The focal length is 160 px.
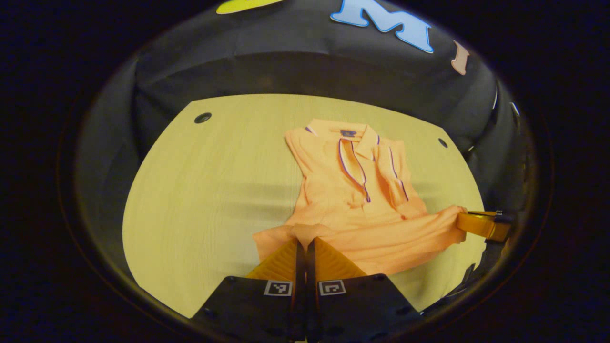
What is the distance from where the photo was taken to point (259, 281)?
0.06m

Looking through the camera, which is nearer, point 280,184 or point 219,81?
point 280,184

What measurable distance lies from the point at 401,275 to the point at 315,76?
2.071 ft

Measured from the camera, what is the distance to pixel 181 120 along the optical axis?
0.36 metres

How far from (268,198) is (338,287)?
0.667ft

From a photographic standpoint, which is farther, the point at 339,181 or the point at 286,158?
the point at 286,158

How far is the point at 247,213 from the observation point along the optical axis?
0.23m

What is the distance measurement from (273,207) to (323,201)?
0.266 feet

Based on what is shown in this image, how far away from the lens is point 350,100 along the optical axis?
19.58 inches

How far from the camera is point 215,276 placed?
0.15 metres

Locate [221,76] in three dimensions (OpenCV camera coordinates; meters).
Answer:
(-0.296, -0.400, 0.376)

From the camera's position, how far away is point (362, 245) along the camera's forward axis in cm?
17.8

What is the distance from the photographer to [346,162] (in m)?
0.29

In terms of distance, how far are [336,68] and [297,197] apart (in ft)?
1.59

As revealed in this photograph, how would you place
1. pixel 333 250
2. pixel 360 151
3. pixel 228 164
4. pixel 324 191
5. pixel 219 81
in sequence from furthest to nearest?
pixel 219 81, pixel 360 151, pixel 228 164, pixel 324 191, pixel 333 250

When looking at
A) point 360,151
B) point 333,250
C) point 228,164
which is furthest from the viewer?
point 360,151

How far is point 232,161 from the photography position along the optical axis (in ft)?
0.93

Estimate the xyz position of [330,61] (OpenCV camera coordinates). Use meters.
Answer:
(0.085, -0.425, 0.364)

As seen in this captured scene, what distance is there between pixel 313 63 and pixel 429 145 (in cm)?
50.3

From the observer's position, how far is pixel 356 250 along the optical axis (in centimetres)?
17.4

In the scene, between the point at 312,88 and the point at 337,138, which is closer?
the point at 337,138

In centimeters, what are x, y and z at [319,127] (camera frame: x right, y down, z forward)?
(3.6, -13.4, 35.9)

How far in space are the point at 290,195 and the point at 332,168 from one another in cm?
9.5
